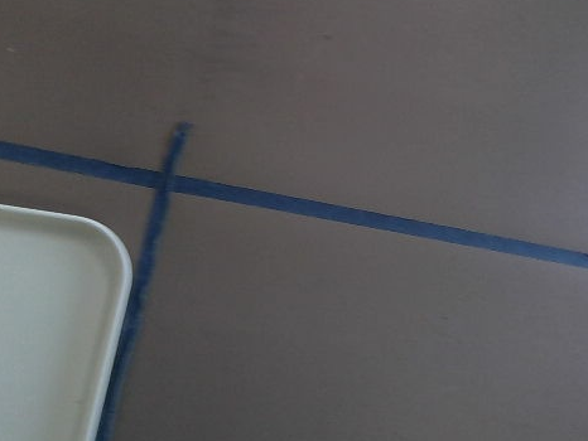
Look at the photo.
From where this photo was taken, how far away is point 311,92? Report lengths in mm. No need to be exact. 359
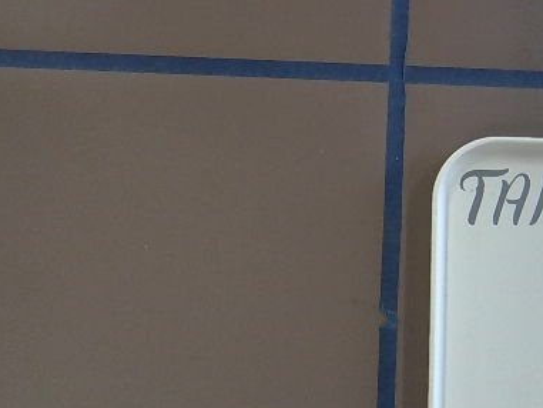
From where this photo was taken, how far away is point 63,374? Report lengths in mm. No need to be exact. 374
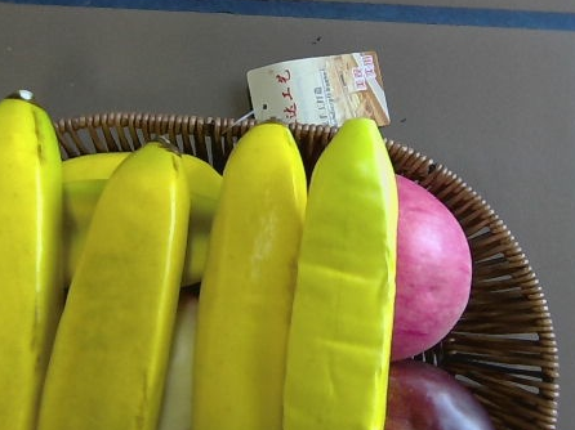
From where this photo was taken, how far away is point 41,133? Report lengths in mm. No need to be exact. 232
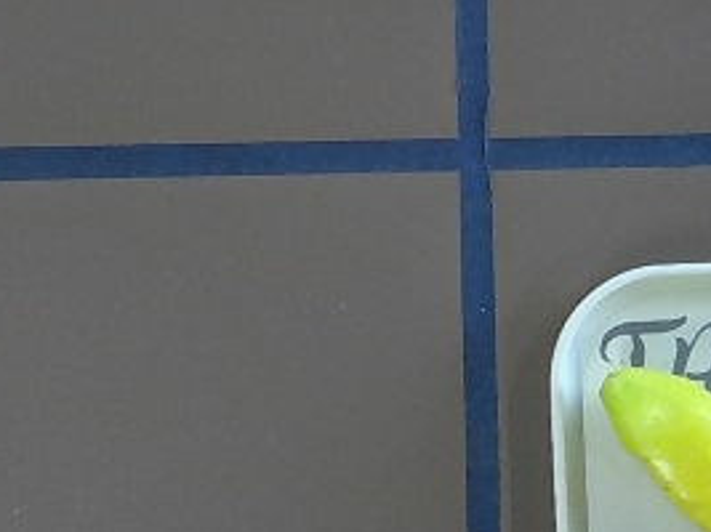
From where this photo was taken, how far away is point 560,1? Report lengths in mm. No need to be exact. 370
